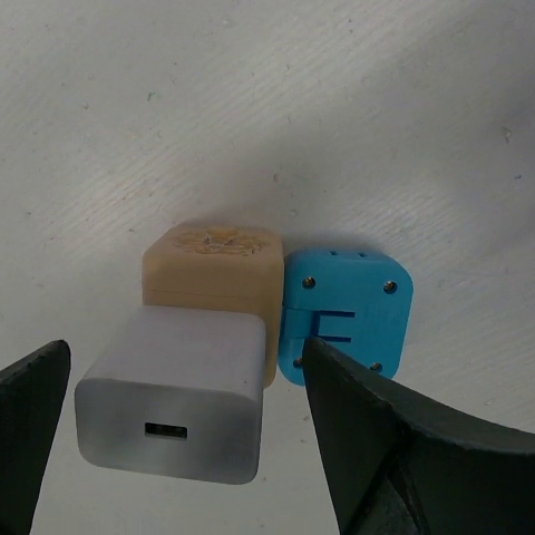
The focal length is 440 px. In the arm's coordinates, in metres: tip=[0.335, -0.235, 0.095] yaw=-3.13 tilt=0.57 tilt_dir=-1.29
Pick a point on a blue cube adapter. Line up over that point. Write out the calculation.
Blue cube adapter: at (346, 298)
Spot straight below the gripper: (187, 342)
Gap right in the picture ≈ 0.060 m
Gap up in the picture ≈ -0.001 m
Picture right, in the arm's axes = (cos(yaw), sin(yaw)) = (cos(-3.13), sin(-3.13)) = (-1.000, -0.012)
Picture up, in the arm's axes = (-sin(yaw), cos(yaw)) = (0.012, -1.000)
Move = gap right × picture right + gap up × picture up = 0.060 × (-1.000, -0.012) + (-0.001) × (0.012, -1.000) = (-0.060, 0.000) m
New position = tip + move = (0.335, -0.235) + (-0.060, 0.000) = (0.275, -0.235) m
Length of the move = √((-0.060)² + 0.000²) = 0.060 m
Lined up to begin with (within 0.02 m)? 0.060 ≥ 0.02, so no
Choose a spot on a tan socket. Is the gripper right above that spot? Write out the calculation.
Tan socket: at (215, 268)
Spot straight below the gripper: (187, 342)
Gap right in the picture ≈ 0.006 m
Gap up in the picture ≈ 0.019 m
Picture right, in the arm's axes = (cos(yaw), sin(yaw)) = (cos(-3.13), sin(-3.13)) = (-1.000, -0.012)
Picture up, in the arm's axes = (-sin(yaw), cos(yaw)) = (0.012, -1.000)
Move = gap right × picture right + gap up × picture up = 0.006 × (-1.000, -0.012) + 0.019 × (0.012, -1.000) = (-0.006, -0.019) m
New position = tip + move = (0.335, -0.235) + (-0.006, -0.019) = (0.329, -0.254) m
Length of the move = √((-0.006)² + (-0.019)²) = 0.01992 m
Lined up (within 0.02 m)? 0.01992 < 0.02, so yes
